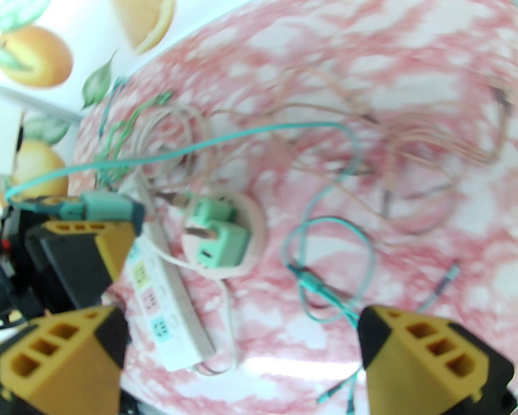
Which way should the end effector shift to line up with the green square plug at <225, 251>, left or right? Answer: left
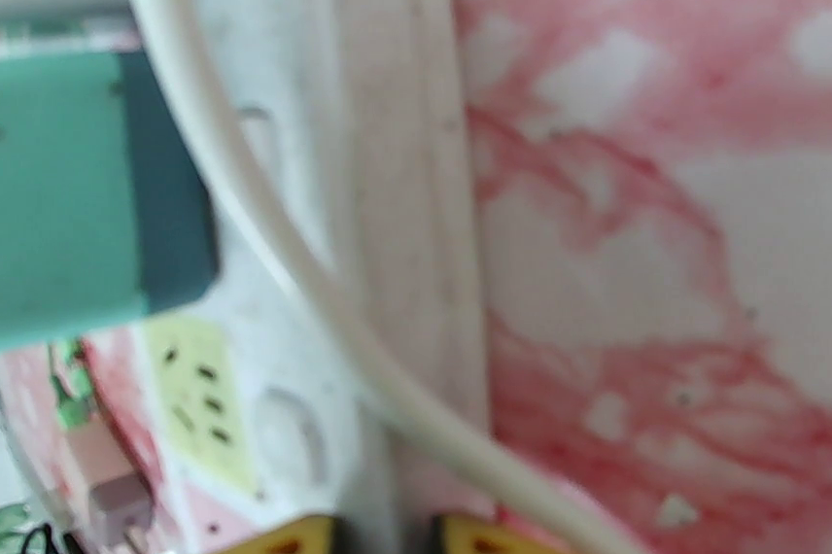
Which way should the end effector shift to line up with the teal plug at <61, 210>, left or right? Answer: left
